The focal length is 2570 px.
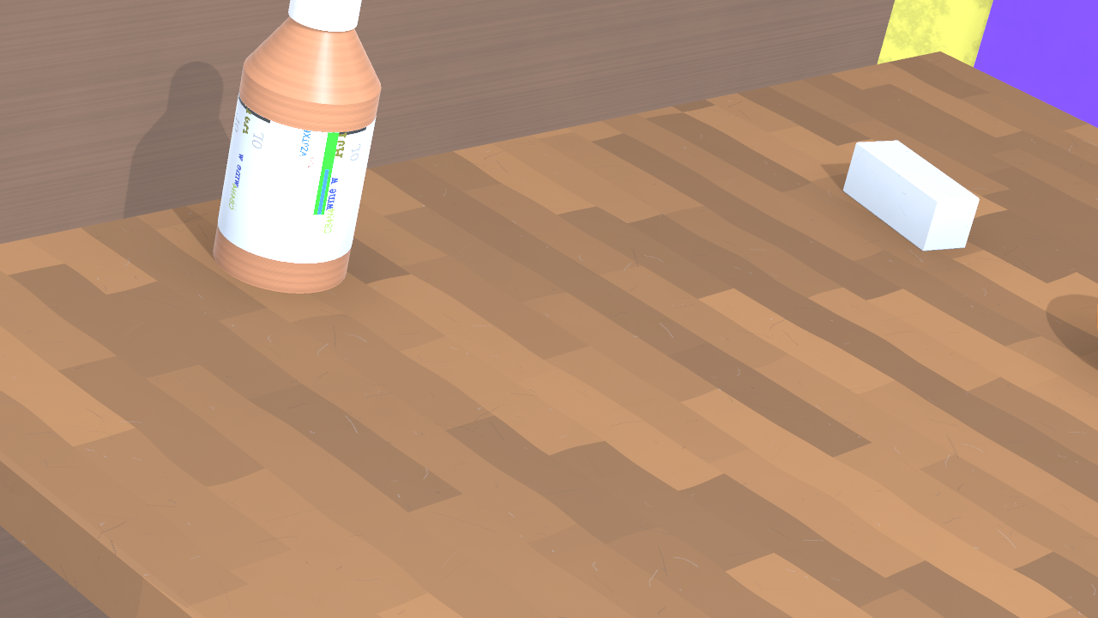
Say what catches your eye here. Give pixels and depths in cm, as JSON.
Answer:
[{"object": "box", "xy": [911, 195], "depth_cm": 132.3}]

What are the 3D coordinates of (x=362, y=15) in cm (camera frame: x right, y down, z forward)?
(-9.4, -14.7, 129.2)

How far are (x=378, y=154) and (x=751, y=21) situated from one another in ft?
0.975

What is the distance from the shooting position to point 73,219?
121.2cm

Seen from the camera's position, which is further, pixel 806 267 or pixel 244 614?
pixel 806 267

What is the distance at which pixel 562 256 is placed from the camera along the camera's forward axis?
4.016 ft

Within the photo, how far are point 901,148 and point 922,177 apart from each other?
0.036m

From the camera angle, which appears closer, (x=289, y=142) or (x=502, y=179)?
(x=289, y=142)

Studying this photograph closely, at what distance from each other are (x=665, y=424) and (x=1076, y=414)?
0.704 ft

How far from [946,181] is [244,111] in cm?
40.5

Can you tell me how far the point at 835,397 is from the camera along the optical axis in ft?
3.771

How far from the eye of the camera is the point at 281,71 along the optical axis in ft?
3.588

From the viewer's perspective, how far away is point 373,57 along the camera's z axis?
1312 mm

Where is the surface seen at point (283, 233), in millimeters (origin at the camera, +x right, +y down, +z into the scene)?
(-115, -33, 1117)

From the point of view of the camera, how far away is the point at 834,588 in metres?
1.001

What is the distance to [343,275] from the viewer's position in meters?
1.152

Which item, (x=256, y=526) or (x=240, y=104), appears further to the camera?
(x=240, y=104)

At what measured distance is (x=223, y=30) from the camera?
4.027 ft
